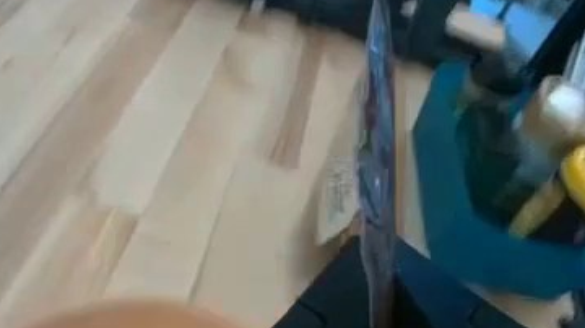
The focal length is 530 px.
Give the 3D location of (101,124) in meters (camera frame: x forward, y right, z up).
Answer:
(0.372, -0.130, 0.027)

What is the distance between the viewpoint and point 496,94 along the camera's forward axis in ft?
1.258

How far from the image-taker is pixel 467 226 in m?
0.334

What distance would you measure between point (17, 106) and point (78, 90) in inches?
1.68

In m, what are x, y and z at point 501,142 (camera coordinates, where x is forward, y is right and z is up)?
(0.354, 0.145, 0.015)

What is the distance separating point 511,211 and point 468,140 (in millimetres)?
60

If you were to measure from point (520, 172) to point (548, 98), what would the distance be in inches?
2.20

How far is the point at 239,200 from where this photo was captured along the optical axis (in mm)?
362

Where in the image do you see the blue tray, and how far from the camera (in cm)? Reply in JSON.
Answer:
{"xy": [520, 221], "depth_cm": 35.3}

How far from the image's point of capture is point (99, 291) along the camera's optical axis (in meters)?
0.291

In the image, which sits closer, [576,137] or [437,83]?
[576,137]

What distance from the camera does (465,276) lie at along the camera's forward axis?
1.184 feet

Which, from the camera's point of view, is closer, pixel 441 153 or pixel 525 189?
pixel 525 189

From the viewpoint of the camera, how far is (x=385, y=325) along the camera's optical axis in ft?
0.279

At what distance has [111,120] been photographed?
1.235ft

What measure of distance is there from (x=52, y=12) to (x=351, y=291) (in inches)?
17.20

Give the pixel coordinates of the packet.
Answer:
[374,148]

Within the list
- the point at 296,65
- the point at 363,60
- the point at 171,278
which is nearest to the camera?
the point at 171,278

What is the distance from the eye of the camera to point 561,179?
0.327m
